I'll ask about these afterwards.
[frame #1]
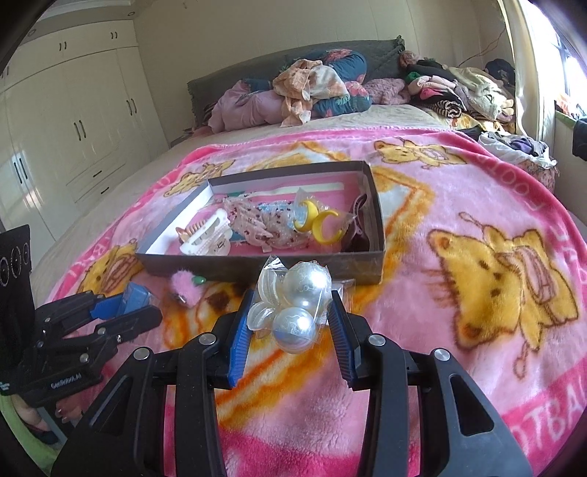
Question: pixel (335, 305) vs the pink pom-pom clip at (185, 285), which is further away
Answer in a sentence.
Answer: It's the pink pom-pom clip at (185, 285).

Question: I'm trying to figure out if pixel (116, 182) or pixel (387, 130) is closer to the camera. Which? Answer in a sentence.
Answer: It's pixel (387, 130).

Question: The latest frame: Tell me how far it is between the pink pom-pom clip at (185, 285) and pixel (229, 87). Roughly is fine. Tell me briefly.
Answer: Roughly 2239mm.

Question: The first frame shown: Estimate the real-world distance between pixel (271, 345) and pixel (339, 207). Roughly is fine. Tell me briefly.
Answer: 206mm

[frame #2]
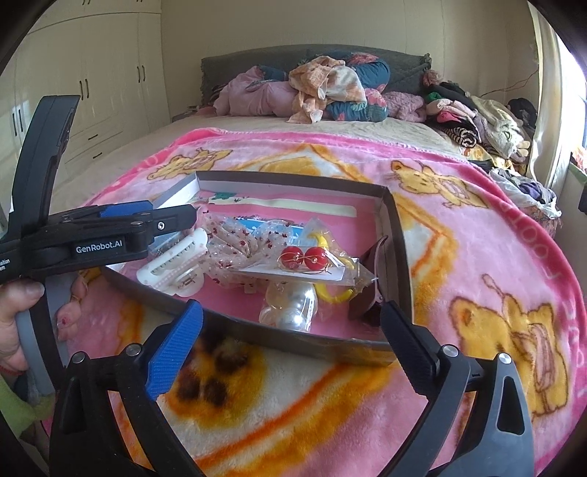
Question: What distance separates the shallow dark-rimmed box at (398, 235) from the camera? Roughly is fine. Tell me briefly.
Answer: Somewhere near 204mm.

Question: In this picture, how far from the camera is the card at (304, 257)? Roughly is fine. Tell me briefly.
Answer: Roughly 158mm from the viewpoint.

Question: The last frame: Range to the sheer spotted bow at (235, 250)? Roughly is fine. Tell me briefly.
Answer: Close to 185mm.

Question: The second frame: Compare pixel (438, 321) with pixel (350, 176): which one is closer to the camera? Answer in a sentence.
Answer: Pixel (438, 321) sits closer.

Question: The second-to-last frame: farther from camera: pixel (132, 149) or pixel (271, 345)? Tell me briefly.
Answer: Probably pixel (132, 149).

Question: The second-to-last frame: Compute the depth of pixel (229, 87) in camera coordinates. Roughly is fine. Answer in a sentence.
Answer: Its depth is about 1755mm.

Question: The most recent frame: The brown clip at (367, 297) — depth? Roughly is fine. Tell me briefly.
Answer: About 154mm.

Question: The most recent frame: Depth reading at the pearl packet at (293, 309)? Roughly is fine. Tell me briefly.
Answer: Around 146mm.

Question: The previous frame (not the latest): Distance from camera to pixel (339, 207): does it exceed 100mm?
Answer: Yes

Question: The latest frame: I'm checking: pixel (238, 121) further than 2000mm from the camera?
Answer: No

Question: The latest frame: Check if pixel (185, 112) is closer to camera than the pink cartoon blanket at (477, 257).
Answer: No

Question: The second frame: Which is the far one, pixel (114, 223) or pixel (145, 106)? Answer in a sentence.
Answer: My answer is pixel (145, 106).

